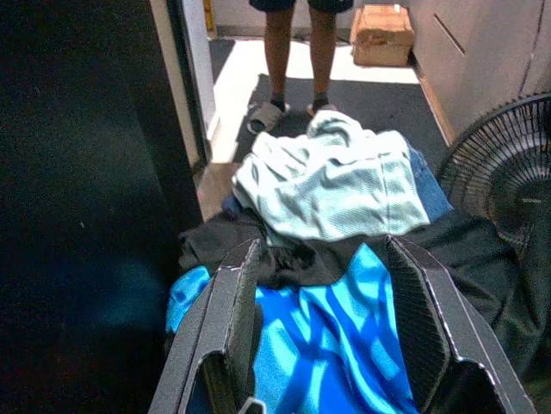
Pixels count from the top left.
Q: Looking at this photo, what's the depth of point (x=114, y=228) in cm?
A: 27.6 cm or so.
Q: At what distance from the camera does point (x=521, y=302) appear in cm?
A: The camera is 28.9 cm from point (x=521, y=302).
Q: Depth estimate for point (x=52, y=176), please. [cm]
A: 20.4 cm or so.
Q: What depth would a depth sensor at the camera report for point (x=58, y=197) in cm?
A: It's roughly 21.0 cm from the lens.
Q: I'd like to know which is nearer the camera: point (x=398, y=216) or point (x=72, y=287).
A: Point (x=72, y=287), I think.
